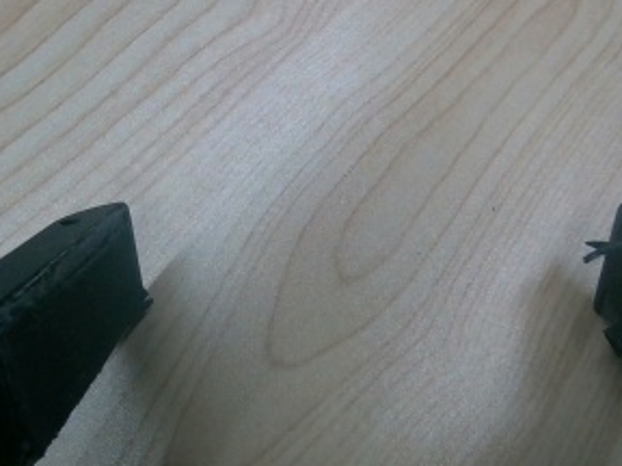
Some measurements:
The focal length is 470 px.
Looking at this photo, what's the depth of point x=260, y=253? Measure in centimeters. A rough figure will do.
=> Its depth is about 10 cm.
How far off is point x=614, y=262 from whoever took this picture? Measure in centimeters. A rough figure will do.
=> Roughly 8 cm.
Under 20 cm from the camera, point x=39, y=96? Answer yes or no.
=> yes
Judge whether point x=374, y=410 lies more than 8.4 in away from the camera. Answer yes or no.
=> no
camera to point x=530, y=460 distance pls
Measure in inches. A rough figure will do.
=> Maybe 3 in.
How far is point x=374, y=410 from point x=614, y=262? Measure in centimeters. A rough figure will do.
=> The distance is about 5 cm.
